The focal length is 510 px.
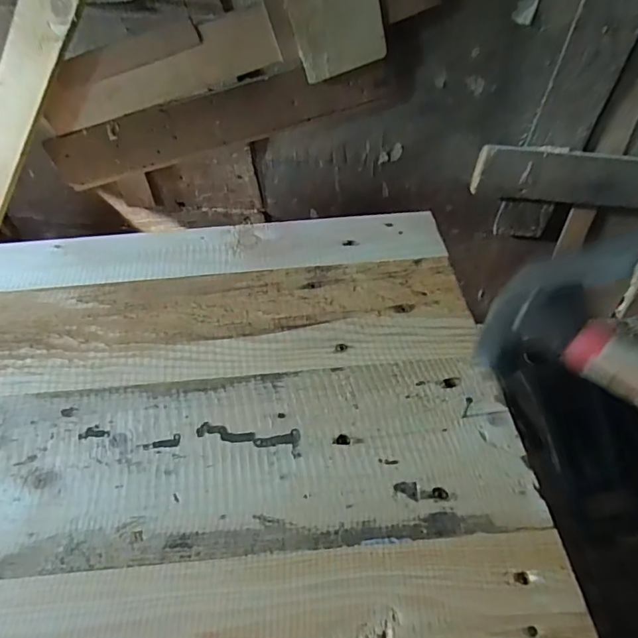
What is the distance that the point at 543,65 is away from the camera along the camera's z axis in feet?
2.74

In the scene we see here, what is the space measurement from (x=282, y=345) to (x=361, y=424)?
0.09 meters

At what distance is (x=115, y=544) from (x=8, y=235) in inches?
44.69

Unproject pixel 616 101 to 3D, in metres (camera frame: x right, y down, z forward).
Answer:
(0.509, -0.372, 0.870)

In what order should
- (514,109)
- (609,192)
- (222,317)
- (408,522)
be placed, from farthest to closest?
(609,192) → (514,109) → (222,317) → (408,522)

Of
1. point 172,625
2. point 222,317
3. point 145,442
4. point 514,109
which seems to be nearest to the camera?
point 172,625

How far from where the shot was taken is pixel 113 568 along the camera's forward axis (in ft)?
0.94

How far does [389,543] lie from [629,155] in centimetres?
94.3

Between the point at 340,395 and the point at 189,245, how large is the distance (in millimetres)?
224

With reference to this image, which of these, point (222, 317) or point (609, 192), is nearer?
point (222, 317)

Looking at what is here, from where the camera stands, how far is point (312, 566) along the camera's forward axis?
0.921 feet

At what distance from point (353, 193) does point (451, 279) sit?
655 mm

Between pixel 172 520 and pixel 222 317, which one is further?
pixel 222 317

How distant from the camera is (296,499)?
307mm

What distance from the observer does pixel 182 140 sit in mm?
845

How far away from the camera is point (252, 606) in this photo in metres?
0.27

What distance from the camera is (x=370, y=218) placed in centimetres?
50.3

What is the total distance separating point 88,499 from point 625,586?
592mm

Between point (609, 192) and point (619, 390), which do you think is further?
point (609, 192)

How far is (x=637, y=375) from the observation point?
226 millimetres

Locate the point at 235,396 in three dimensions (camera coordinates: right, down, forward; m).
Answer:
(-0.059, 0.055, 0.360)

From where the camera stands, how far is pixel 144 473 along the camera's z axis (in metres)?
0.32

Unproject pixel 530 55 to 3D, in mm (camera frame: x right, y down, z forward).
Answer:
(344, -429, 827)
